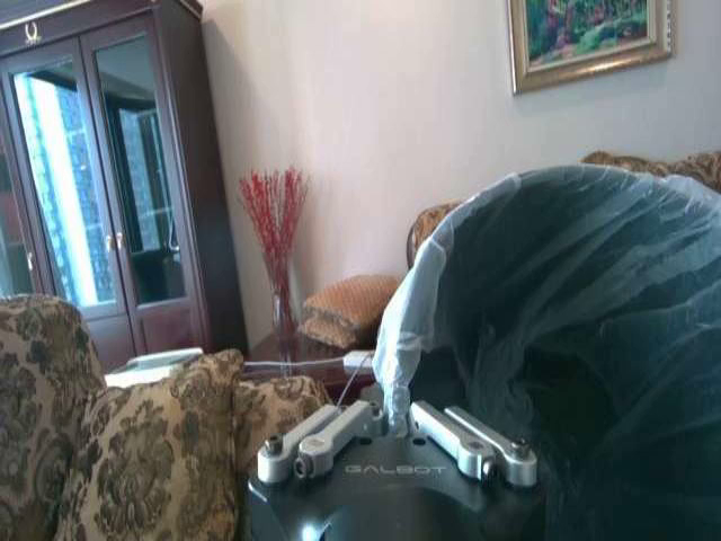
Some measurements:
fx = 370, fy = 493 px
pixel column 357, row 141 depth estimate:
217.7 cm
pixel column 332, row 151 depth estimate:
220.3 cm
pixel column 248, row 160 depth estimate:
227.9 cm
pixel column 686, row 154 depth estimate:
195.0 cm
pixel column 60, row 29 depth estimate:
190.4 cm
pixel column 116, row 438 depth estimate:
81.8 cm
